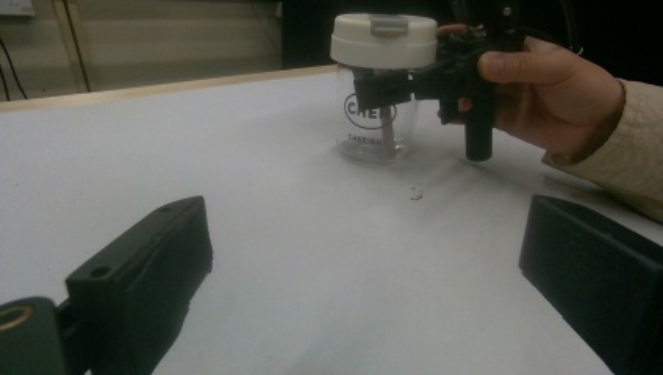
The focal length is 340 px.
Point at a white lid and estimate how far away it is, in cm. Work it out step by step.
Pixel: (379, 41)
Endpoints: (332, 41), (435, 41)
Span in the image = 435 - 332 = 103 px
Real span ≈ 7.7 cm
Depth = focal length · real span / span in the image = 340 · 7.7 / 103 = 25.4 cm
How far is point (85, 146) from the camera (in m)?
0.280
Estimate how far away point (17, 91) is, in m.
1.144
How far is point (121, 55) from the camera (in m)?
1.349
